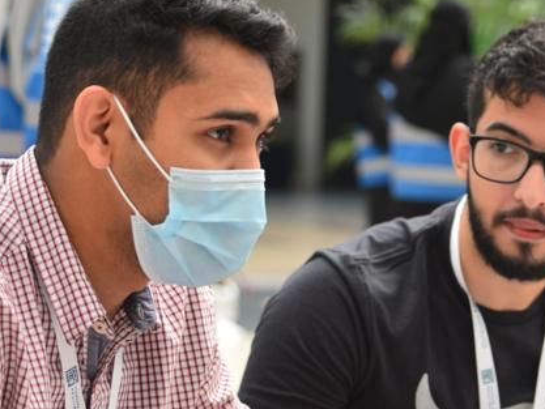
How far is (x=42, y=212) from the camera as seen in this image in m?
1.72

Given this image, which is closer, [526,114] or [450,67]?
[526,114]

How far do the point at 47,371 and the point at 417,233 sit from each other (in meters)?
1.12

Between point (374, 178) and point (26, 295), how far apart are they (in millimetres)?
7555

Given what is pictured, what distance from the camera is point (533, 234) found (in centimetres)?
255

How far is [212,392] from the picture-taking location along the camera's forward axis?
78.1 inches

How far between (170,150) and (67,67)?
0.49 feet

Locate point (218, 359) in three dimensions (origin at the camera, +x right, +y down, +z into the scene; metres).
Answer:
(-0.06, 0.18, 1.99)

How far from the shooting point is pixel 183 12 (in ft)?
5.67

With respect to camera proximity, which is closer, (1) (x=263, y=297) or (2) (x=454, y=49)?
(2) (x=454, y=49)

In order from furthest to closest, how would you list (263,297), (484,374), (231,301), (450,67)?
(263,297)
(450,67)
(231,301)
(484,374)

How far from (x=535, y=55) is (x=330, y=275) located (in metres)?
0.45

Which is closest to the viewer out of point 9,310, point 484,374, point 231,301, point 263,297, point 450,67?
point 9,310

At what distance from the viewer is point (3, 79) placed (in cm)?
452

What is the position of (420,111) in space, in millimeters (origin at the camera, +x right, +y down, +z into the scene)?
(608, -381, 7135)

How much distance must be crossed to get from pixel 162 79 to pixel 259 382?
0.85m

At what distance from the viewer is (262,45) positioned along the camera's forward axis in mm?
1751

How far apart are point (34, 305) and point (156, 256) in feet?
0.52

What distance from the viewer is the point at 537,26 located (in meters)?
2.72

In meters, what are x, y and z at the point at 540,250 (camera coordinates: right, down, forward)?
(0.40, 0.07, 2.55)

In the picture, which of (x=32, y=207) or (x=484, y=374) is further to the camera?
(x=484, y=374)

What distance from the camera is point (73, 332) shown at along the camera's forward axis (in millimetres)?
1691

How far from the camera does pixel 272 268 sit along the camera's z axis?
12273 mm
